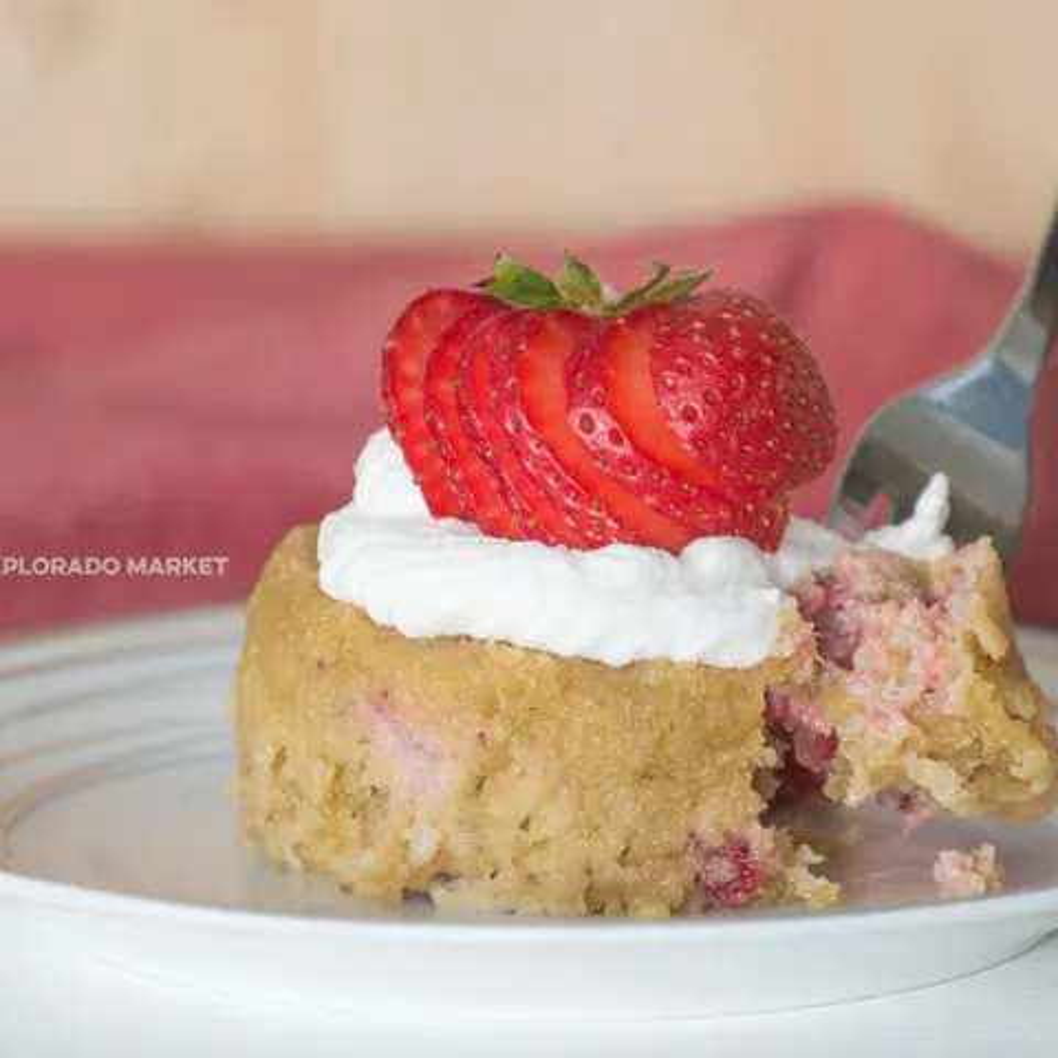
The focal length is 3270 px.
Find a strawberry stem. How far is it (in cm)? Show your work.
Position in the image: (585, 287)
Edge pixels: (477, 285), (697, 287)
Apparent size = √((697 − 477)² + (287 − 285)²) = 220 px
Real size ≈ 2.8 cm
Depth = focal length × real size / apparent size = 3270 × 2.8 / 220 = 41.6 cm
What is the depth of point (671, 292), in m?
0.416
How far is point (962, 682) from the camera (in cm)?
39.6
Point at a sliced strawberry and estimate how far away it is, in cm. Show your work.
Position in the image: (569, 444)
Edge pixels: (541, 318), (646, 545)
Apparent size = √((646 − 541)² + (545 − 318)²) = 250 px
Real size ≈ 3.1 cm
Depth = focal length × real size / apparent size = 3270 × 3.1 / 250 = 40.5 cm
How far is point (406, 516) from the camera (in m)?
0.423
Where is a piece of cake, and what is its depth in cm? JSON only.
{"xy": [968, 873], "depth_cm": 39.7}
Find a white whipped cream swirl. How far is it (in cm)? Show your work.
Position in the image: (567, 580)
Edge pixels: (320, 563), (946, 549)
Apparent size = √((946 − 320)² + (563 − 549)²) = 626 px
Real size ≈ 7.6 cm
Depth = focal length × real size / apparent size = 3270 × 7.6 / 626 = 39.7 cm
